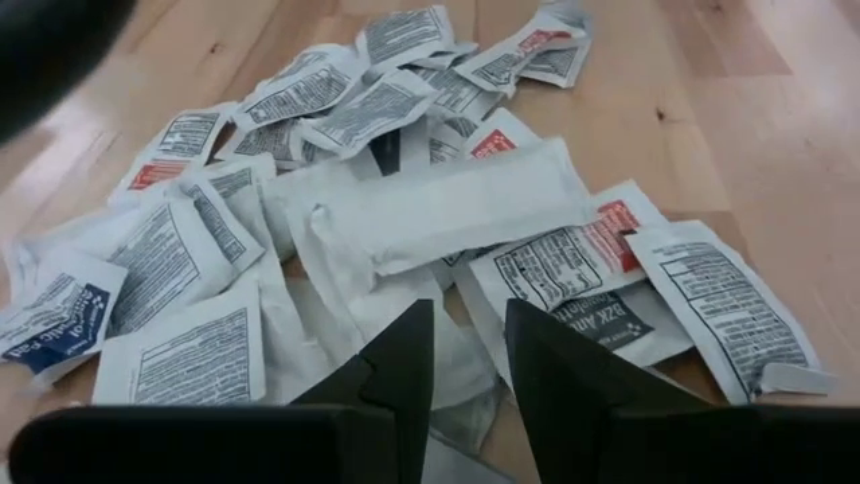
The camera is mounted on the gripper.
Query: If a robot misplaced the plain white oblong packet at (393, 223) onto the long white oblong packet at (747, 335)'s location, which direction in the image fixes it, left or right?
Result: left
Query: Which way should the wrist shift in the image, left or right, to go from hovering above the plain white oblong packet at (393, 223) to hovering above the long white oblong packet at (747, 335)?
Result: right
